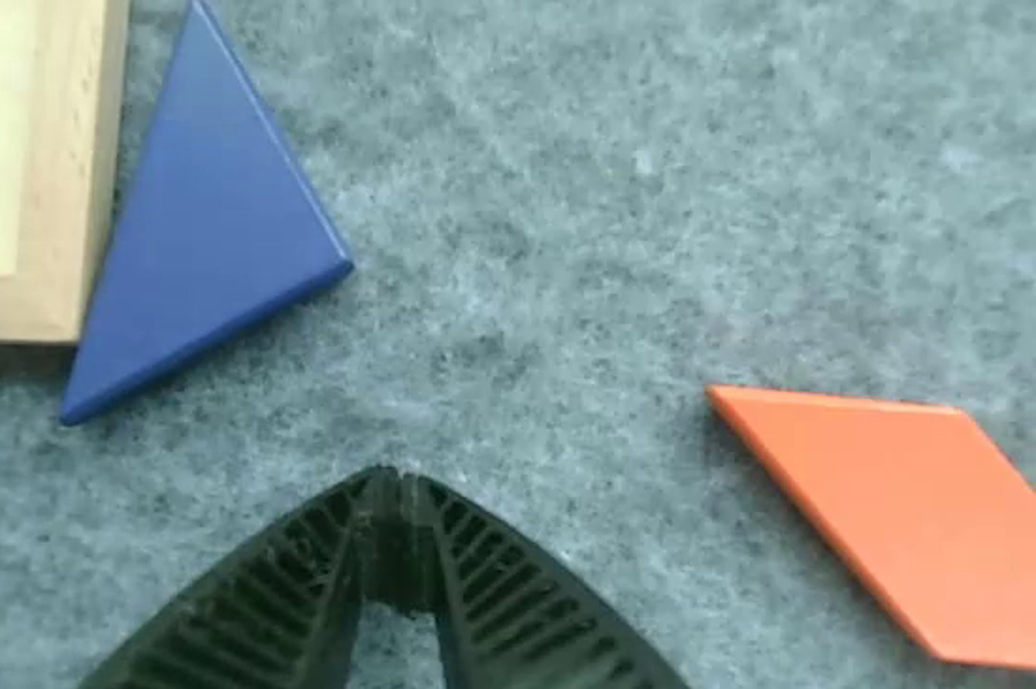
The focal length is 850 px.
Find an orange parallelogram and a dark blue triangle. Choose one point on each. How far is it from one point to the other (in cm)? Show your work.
Orange parallelogram: at (895, 512), depth ≈ 12.1 cm
Dark blue triangle: at (198, 230), depth ≈ 12.3 cm
Difference across the image ≈ 10.8 cm
Depth difference = 12.3 - 12.1 = 0.2 cm
Total distance = sqrt(difference across the image^2 + depth difference^2) = sqrt(10.8^2 + 0.2^2) = 10.8 cm
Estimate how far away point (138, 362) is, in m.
0.121
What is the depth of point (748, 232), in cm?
13.4
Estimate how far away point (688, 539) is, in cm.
12.9
